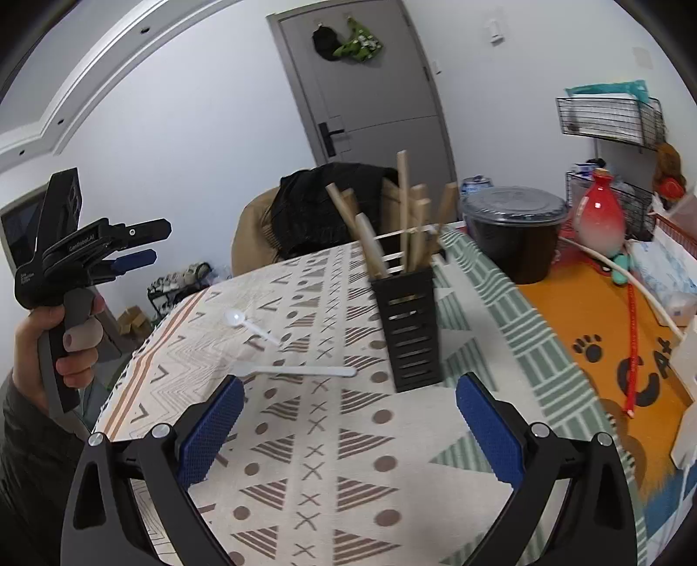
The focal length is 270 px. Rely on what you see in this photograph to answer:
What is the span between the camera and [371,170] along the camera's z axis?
602 millimetres

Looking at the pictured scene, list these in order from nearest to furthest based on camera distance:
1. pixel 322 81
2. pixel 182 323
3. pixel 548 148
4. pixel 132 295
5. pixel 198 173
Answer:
pixel 182 323 < pixel 548 148 < pixel 322 81 < pixel 198 173 < pixel 132 295

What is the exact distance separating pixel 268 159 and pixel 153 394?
1610mm

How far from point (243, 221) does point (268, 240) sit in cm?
9.8

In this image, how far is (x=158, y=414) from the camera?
284 mm

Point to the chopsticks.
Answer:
[407,231]

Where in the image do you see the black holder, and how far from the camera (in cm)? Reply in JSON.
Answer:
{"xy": [410, 329], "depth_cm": 19.7}

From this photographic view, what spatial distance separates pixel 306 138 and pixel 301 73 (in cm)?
46.5

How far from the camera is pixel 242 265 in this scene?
65.9cm

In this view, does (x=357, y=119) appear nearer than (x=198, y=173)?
Yes

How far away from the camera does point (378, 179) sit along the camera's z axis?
0.582 metres

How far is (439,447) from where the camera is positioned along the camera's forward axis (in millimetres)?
180

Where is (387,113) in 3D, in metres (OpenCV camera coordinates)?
(0.248, -1.164, 1.379)

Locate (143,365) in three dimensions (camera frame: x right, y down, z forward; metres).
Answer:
(-0.391, 0.127, 0.387)

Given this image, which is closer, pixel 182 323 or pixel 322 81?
pixel 182 323

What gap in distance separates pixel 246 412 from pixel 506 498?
26.5 cm

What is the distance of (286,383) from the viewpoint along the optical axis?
0.286m

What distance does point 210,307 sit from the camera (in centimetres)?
51.9

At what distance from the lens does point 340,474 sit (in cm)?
18.3
